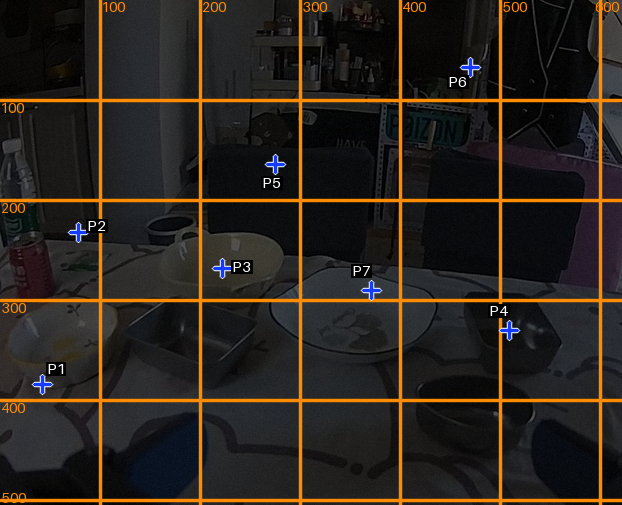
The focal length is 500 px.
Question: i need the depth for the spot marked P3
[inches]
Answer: 30.0 inches

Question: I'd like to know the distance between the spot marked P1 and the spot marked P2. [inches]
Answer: 95.3 inches

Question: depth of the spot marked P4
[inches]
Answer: 25.3 inches

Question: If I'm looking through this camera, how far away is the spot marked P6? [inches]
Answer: 87.3 inches

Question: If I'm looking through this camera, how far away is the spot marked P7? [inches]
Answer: 28.3 inches

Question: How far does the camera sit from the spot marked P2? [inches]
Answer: 106.5 inches

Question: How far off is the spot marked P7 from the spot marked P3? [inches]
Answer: 9.0 inches

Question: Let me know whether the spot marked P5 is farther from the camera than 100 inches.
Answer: No

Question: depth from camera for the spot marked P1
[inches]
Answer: 20.8 inches

